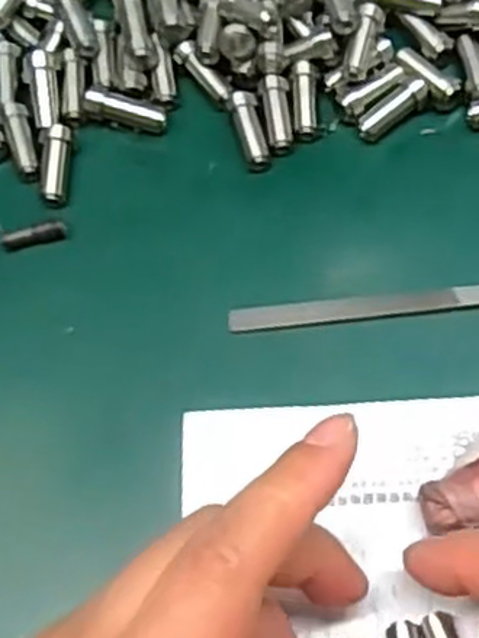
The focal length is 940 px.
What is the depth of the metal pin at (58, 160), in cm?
31.2
